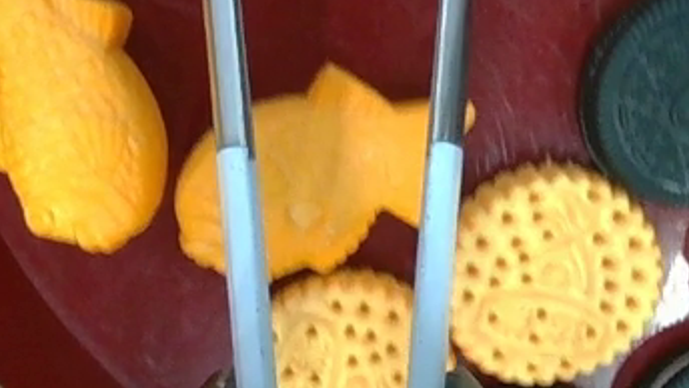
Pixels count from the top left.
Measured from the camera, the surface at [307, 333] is 18 cm away.
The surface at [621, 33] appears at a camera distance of 17 cm.
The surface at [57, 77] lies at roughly 17 cm from the camera.
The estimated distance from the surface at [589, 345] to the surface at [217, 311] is 8 cm.
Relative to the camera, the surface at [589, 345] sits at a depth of 18 cm.
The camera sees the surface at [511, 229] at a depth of 18 cm.
